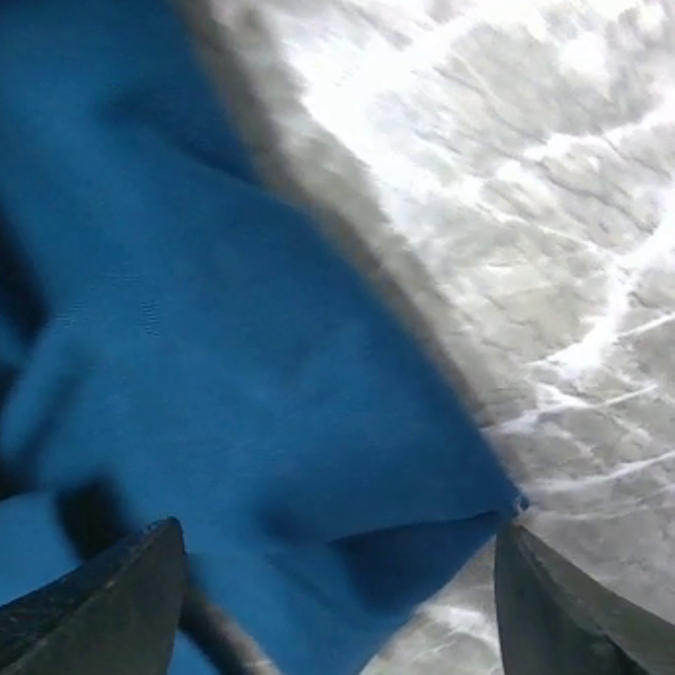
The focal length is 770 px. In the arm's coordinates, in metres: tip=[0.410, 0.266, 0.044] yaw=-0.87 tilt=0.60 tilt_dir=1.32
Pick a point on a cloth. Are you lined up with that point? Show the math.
Cloth: pixel (48, 330)
Going straight down, the gripper lands at: (350, 521)
Gap right in the picture ≈ -0.065 m
Gap up in the picture ≈ 0.034 m
Picture right, in the arm's axes = (cos(yaw), sin(yaw)) = (cos(-0.87), sin(-0.87)) = (0.645, -0.764)
Picture up, in the arm's axes = (-sin(yaw), cos(yaw)) = (0.764, 0.645)
Move = gap right * picture right + gap up * picture up = -0.065 * (0.645, -0.764) + 0.034 * (0.764, 0.645) = (-0.016, 0.072) m
Target = tip + move = (0.410, 0.266) + (-0.016, 0.072) = (0.394, 0.338) m
Distance to move = sqrt((-0.016)^2 + 0.072^2) = 0.074 m
Lined up (within 0.02 m)? 0.074 >= 0.02, so no
